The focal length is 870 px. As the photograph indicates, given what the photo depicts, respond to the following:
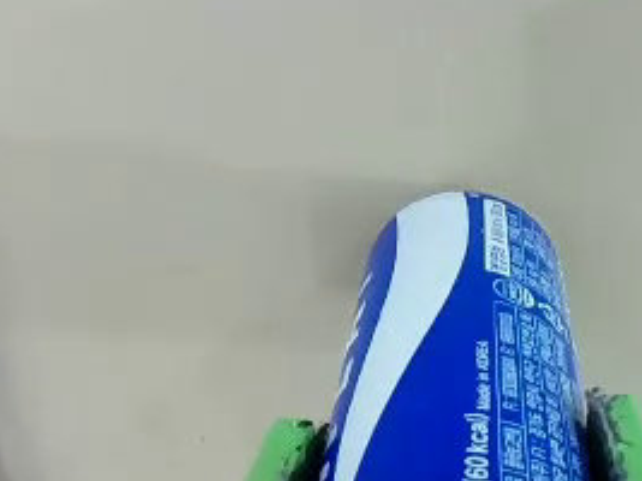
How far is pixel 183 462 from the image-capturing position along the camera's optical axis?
0.281 m

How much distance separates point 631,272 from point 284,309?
9.7cm

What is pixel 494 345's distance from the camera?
146 mm

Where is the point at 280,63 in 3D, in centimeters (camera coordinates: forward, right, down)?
(21.6, -1.1, -4.4)

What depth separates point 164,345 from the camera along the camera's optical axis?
260 mm

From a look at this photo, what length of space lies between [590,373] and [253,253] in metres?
0.103

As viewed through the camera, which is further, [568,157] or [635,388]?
[635,388]

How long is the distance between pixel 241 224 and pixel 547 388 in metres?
0.119

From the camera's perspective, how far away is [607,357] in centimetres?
24.1

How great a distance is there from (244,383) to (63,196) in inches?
3.03

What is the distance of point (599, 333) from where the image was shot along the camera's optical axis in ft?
0.779

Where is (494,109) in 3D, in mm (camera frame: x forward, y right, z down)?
(213, 43, -33)

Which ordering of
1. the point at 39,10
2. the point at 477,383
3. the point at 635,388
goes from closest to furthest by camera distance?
the point at 477,383 < the point at 39,10 < the point at 635,388

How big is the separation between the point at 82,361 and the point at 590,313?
155 mm

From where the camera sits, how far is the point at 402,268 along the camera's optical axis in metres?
0.185

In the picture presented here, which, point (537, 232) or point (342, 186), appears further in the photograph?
point (342, 186)

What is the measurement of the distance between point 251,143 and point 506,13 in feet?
0.240

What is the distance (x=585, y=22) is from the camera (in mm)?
200

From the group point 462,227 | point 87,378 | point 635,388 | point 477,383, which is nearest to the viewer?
point 477,383

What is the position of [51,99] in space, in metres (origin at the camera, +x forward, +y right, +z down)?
(0.230, -0.074, -0.037)

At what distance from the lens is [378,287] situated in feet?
0.608

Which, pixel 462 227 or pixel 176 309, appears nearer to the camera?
pixel 462 227

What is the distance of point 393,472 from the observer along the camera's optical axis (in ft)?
0.390
